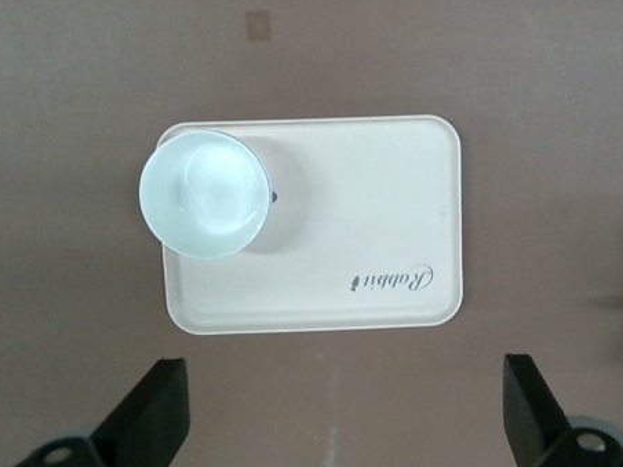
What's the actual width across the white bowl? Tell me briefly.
About 0.118 m, judging by the image.
